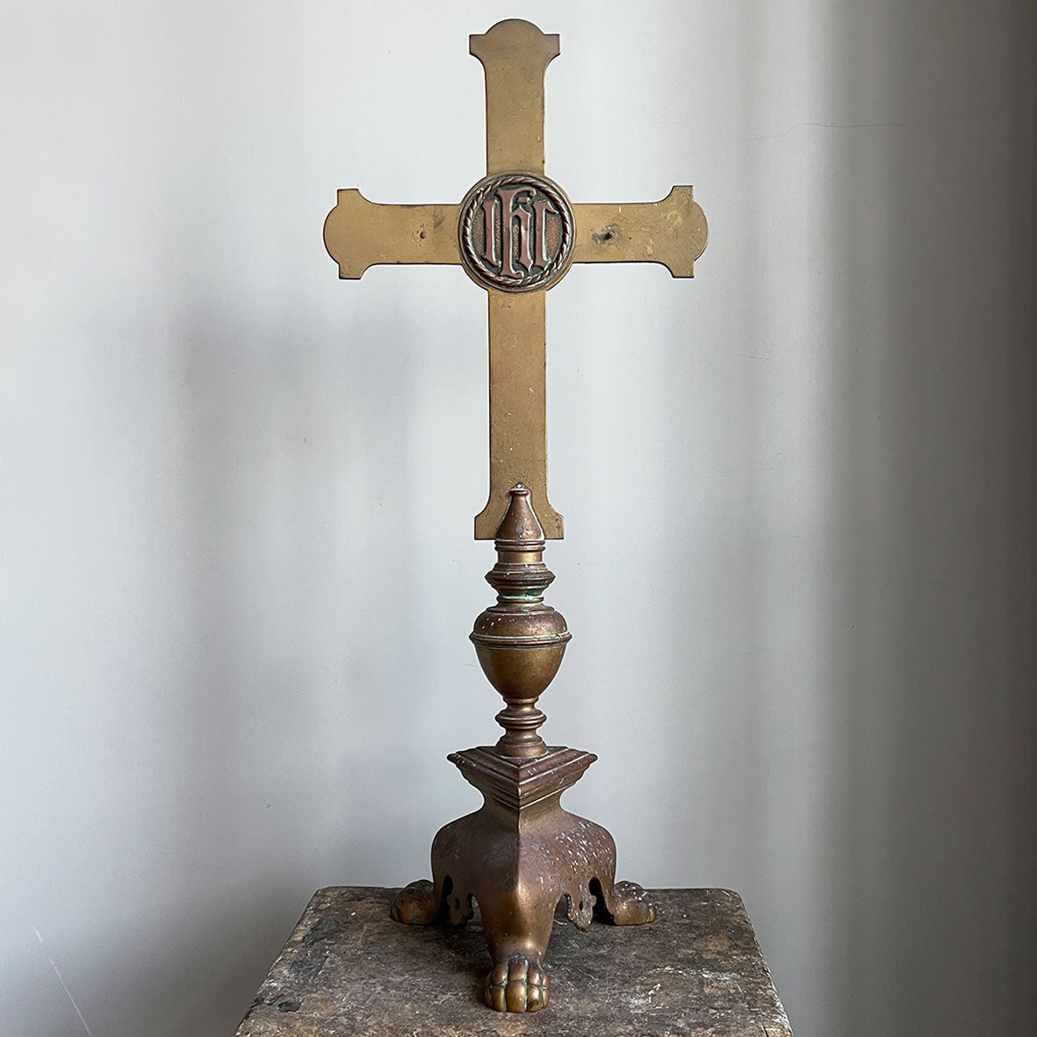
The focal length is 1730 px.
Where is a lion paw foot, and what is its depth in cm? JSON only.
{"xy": [517, 986], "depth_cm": 85.1}
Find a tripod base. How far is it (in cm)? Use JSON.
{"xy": [522, 870], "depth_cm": 87.5}
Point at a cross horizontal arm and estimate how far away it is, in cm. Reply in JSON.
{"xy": [388, 234], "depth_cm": 91.6}
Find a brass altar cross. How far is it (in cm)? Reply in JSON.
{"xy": [515, 251], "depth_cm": 90.8}
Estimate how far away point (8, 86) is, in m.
1.088
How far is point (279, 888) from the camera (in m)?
1.113
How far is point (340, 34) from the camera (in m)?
1.084
